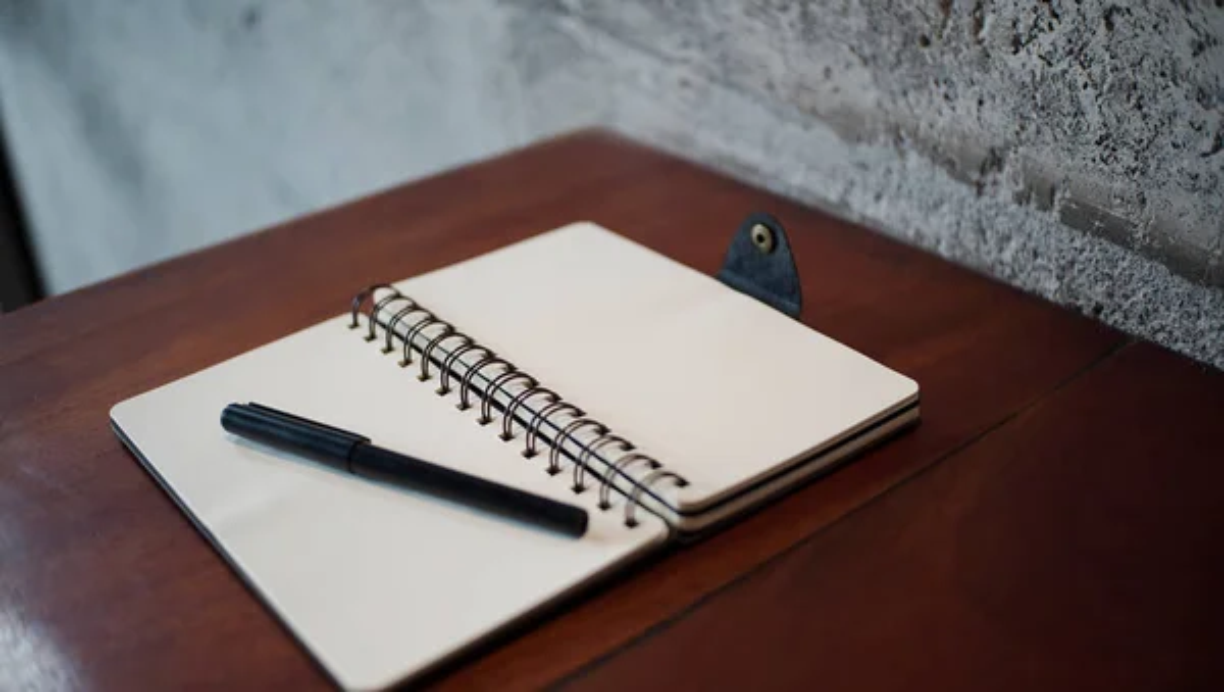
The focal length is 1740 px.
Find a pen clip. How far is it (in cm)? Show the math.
Pixel: (304, 421)
Opposite edges: (239, 405), (368, 439)
Apparent size = √((368 - 239)² + (439 - 405)²) = 133 px
Physical size ≈ 4.6 cm
Distance = focal length × physical size / apparent size = 1740 × 4.6 / 133 = 60.2 cm
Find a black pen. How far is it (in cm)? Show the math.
Pixel: (396, 466)
Opposite edges: (221, 413), (584, 527)
Apparent size = √((584 - 221)² + (527 - 413)²) = 380 px
Physical size ≈ 12.5 cm
Distance = focal length × physical size / apparent size = 1740 × 12.5 / 380 = 57.2 cm
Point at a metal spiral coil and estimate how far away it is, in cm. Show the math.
Pixel: (517, 399)
Opposite edges: (353, 297), (684, 484)
Apparent size = √((684 - 353)² + (484 - 297)²) = 380 px
Physical size ≈ 13.4 cm
Distance = focal length × physical size / apparent size = 1740 × 13.4 / 380 = 61.4 cm
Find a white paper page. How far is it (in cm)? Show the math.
Pixel: (666, 354)
Opposite edges: (396, 284), (857, 427)
Apparent size = √((857 - 396)² + (427 - 284)²) = 483 px
Physical size ≈ 17.6 cm
Distance = focal length × physical size / apparent size = 1740 × 17.6 / 483 = 63.4 cm
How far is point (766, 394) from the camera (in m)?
0.61
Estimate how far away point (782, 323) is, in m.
0.65
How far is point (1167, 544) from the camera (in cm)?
55.6
